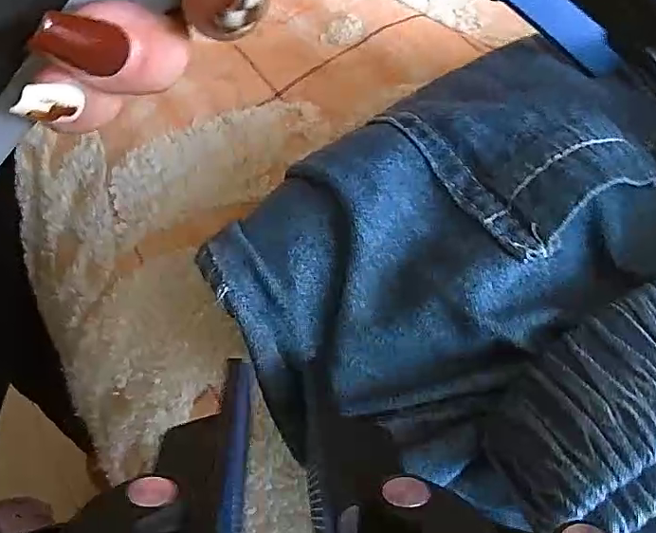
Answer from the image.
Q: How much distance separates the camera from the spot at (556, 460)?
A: It's about 11.1 cm away.
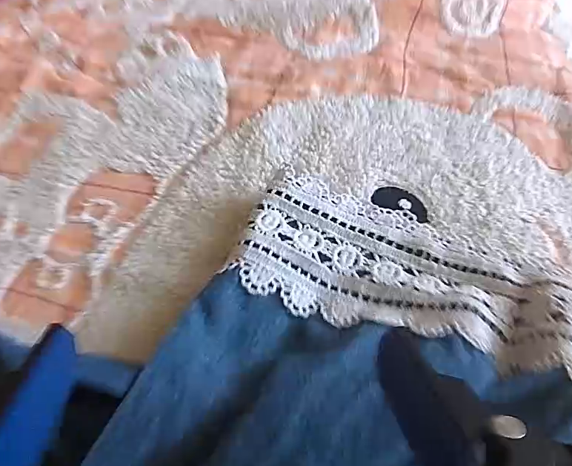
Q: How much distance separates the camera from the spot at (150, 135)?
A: It's about 26.6 cm away.
